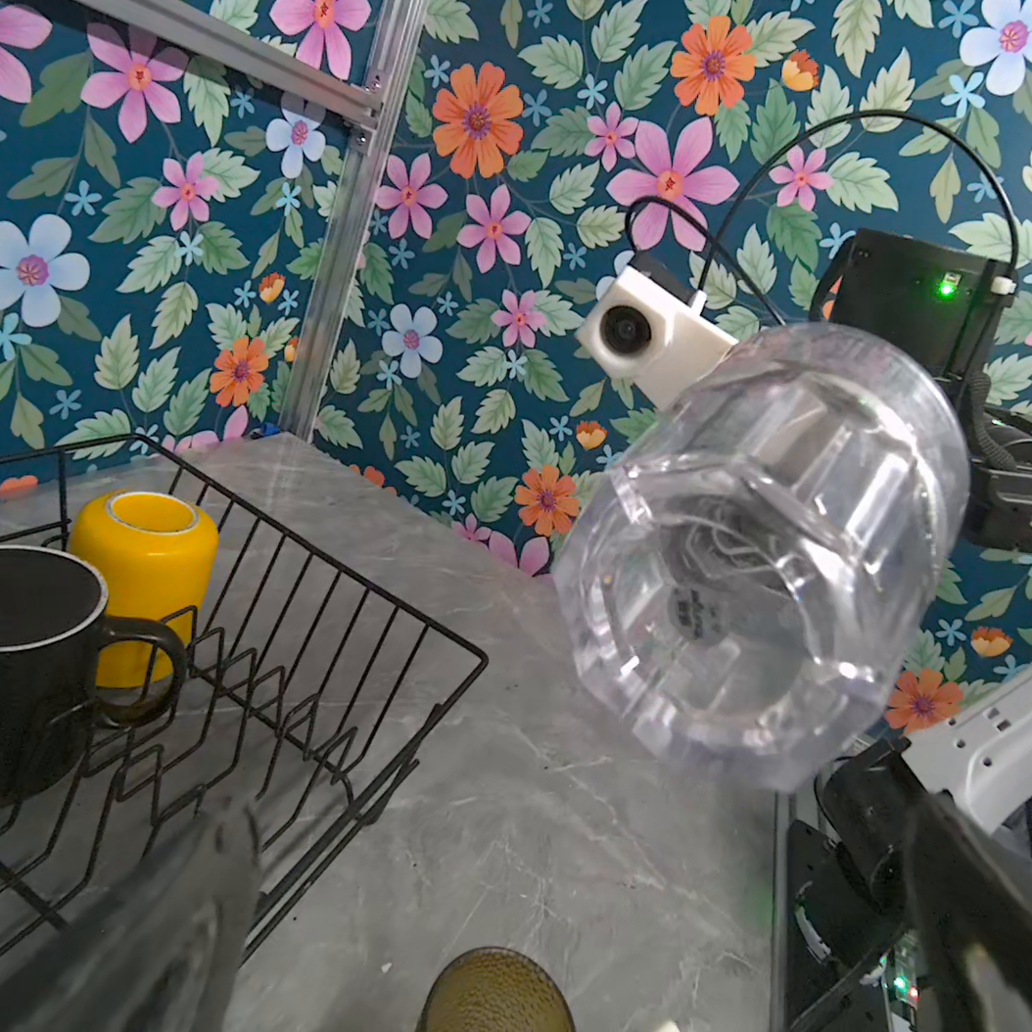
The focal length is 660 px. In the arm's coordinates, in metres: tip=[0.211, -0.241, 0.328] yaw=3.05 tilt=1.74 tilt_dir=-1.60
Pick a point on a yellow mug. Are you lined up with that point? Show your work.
Yellow mug: pixel (143, 536)
Spot straight below the gripper: below the image
Gap right in the image ~ -0.217 m
Gap up in the image ~ 0.298 m
Image right, in the arm's axes = (cos(yaw), sin(yaw)) = (cos(3.05), sin(3.05)) = (-0.996, 0.091)
Image up, in the arm's axes = (-sin(yaw), cos(yaw)) = (-0.091, -0.996)
Move = gap right * image right + gap up * image up = -0.217 * (-0.996, 0.091) + 0.298 * (-0.091, -0.996) = (0.189, -0.317) m
New position = tip + move = (0.211, -0.241) + (0.189, -0.317) = (0.400, -0.558) m
Length of the move = sqrt(0.189**2 + (-0.317)**2) = 0.369 m
Lined up (within 0.02 m)? 0.369 >= 0.02, so no
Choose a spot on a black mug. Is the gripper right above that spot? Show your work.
Black mug: pixel (6, 626)
Spot straight below the gripper: below the image
Gap right in the image ~ -0.225 m
Gap up in the image ~ 0.208 m
Image right, in the arm's axes = (cos(yaw), sin(yaw)) = (cos(3.05), sin(3.05)) = (-0.996, 0.091)
Image up, in the arm's axes = (-sin(yaw), cos(yaw)) = (-0.091, -0.996)
Move = gap right * image right + gap up * image up = -0.225 * (-0.996, 0.091) + 0.208 * (-0.091, -0.996) = (0.205, -0.228) m
New position = tip + move = (0.211, -0.241) + (0.205, -0.228) = (0.416, -0.469) m
Length of the move = sqrt(0.205**2 + (-0.228)**2) = 0.307 m
Lined up (within 0.02 m)? 0.307 >= 0.02, so no
